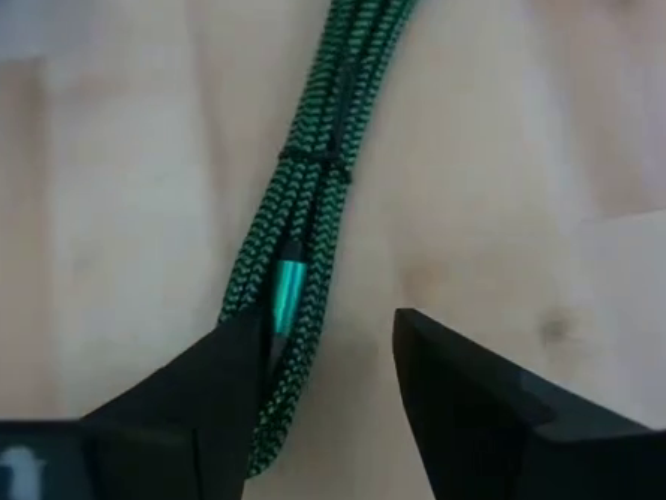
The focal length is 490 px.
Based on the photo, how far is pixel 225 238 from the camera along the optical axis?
0.121 meters

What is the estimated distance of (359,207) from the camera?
0.124 m

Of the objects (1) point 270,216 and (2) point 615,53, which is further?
(2) point 615,53

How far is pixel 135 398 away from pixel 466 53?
0.394 feet

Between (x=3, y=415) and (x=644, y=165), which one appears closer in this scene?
(x=3, y=415)

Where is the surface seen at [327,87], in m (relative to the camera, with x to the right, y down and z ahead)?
(-0.002, -0.040, 0.120)

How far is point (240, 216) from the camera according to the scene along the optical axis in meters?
0.122

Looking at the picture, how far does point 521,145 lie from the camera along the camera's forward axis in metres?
0.130

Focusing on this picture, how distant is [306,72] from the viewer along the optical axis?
131 mm

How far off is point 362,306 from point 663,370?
0.233ft

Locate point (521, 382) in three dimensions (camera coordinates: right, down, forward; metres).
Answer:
(0.028, 0.020, 0.074)

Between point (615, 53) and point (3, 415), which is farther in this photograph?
point (615, 53)

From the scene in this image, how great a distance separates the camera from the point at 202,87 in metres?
0.129

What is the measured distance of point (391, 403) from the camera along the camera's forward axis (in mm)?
115

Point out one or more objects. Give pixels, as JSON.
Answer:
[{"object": "green braided cable", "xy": [306, 198]}]

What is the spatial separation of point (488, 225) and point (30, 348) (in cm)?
11.8

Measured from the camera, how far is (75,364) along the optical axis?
11.2cm
